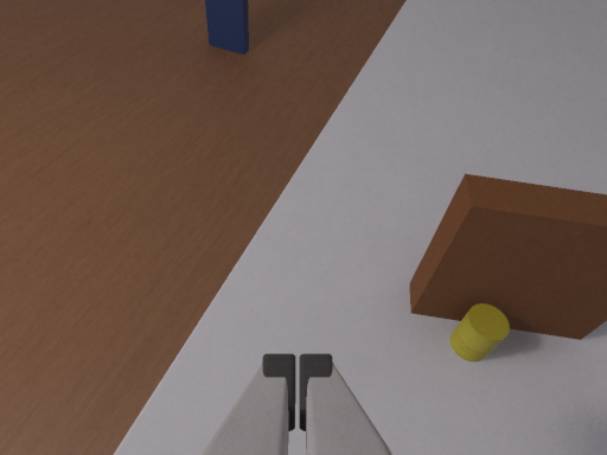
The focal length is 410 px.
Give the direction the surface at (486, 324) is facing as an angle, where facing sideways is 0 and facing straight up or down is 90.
90 degrees

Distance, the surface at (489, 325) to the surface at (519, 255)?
56 millimeters

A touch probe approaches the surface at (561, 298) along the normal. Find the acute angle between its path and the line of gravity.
90 degrees

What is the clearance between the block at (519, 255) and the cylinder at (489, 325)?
5 millimeters

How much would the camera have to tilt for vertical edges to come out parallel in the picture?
49 degrees

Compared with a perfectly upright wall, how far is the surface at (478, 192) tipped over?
90 degrees

